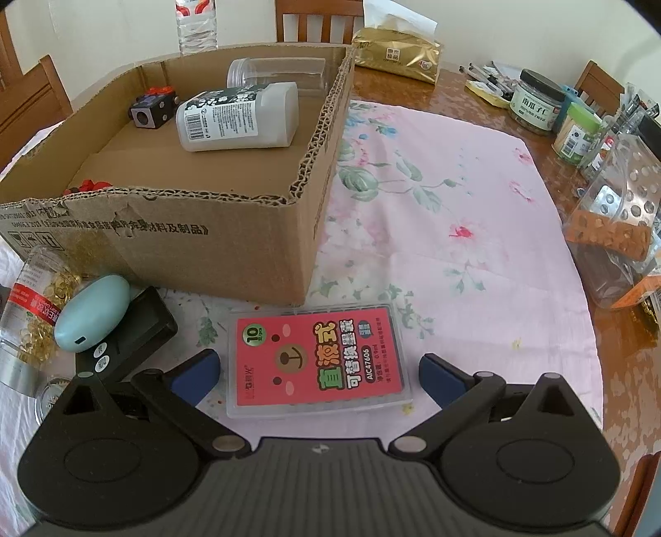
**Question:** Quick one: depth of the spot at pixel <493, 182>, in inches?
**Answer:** approximately 9.2 inches

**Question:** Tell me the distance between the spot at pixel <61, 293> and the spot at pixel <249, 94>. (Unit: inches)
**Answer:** approximately 7.1 inches

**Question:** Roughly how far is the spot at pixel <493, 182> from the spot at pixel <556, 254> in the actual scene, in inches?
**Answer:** approximately 3.4 inches

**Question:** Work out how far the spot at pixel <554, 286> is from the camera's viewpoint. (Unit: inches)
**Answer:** approximately 7.0 inches

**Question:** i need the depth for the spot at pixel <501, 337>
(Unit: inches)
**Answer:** approximately 6.2 inches

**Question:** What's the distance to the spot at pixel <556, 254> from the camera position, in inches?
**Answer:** approximately 7.6 inches

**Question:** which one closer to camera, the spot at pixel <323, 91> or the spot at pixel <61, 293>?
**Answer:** the spot at pixel <61, 293>

